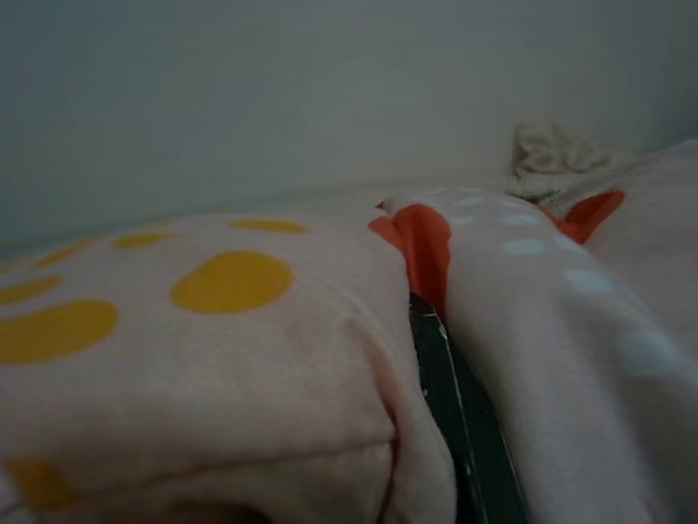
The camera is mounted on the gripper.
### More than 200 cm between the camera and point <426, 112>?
No.

